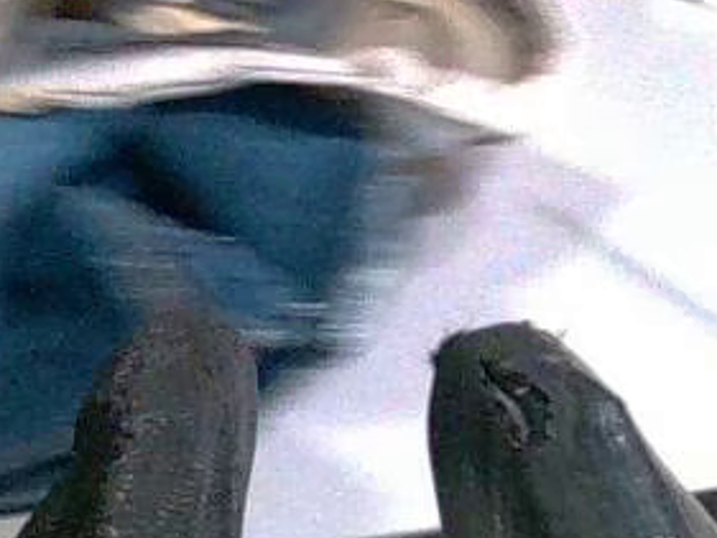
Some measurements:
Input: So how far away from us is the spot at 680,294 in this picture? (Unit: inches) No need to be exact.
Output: Looks like 16 inches.
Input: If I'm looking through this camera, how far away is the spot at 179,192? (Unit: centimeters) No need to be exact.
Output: It's roughly 31 centimeters from the lens.
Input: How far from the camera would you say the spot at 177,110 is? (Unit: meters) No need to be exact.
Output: It's 0.32 meters away.
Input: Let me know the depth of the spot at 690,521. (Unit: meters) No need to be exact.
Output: Its depth is about 0.07 meters.
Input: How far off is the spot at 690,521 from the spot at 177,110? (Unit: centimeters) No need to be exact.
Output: They're about 27 centimeters apart.
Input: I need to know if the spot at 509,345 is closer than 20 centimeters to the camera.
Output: Yes
